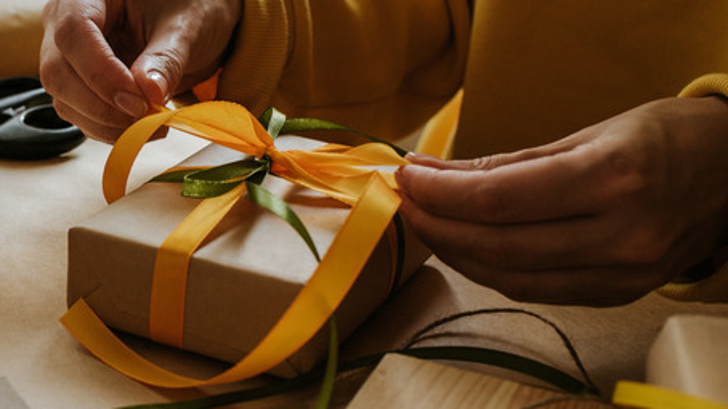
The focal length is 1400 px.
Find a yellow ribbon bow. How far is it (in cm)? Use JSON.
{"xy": [201, 222], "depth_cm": 67.4}
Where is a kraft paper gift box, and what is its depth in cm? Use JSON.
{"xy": [225, 267], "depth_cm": 64.7}
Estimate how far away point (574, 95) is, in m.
0.93
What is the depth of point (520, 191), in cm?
65.1
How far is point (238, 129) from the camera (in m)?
0.74
